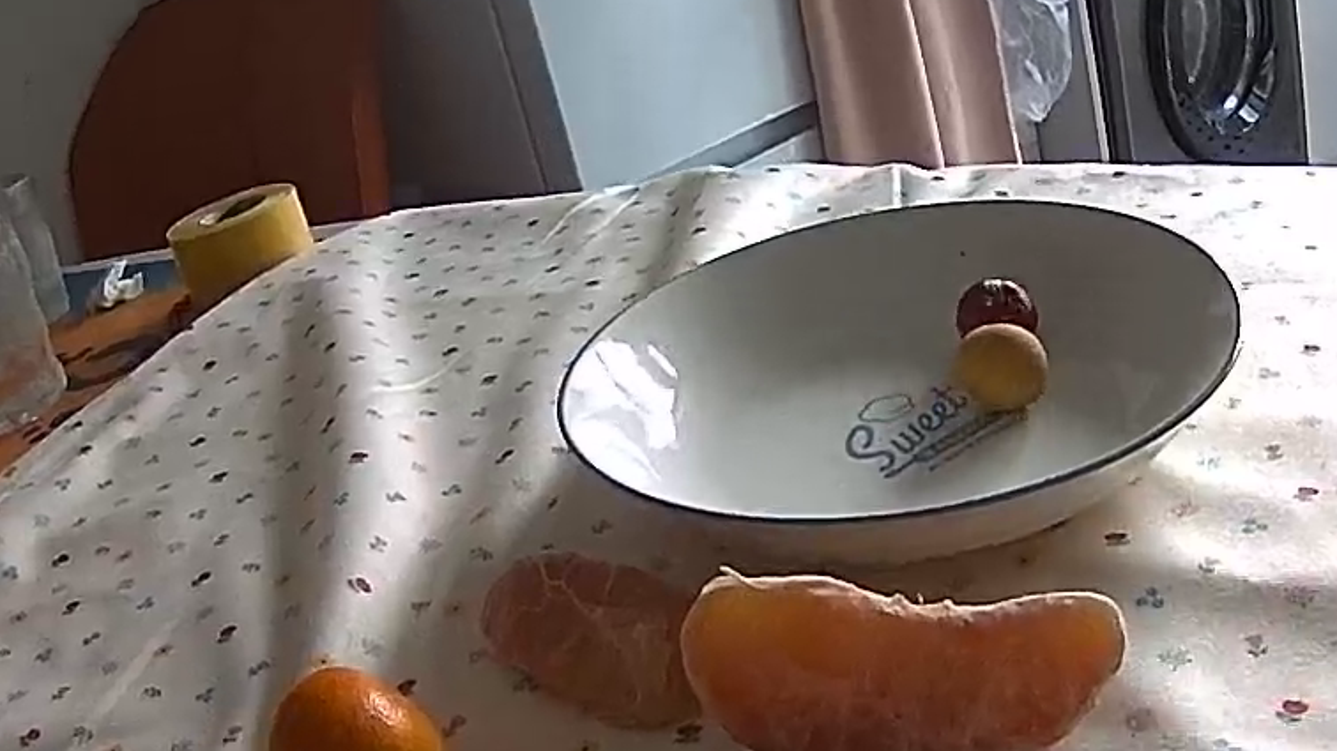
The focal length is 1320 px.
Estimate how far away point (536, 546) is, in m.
0.400
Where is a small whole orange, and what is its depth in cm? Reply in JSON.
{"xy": [347, 748], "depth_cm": 28.5}
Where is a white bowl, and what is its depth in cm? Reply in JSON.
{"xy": [780, 398], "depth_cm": 43.8}
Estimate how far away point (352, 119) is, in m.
1.212
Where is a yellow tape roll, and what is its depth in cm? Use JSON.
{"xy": [220, 246], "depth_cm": 69.7}
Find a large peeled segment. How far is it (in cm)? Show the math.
Pixel: (869, 693)
Opposite edges: (686, 676), (1096, 699)
Size in pixels = sqrt((1096 - 686)**2 + (699 - 676)**2) = 411 px
Real size ~ 8.8 cm
Depth = focal length * real size / size in pixels = 1320 * 8.8 / 411 = 28.3 cm
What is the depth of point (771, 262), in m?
0.471
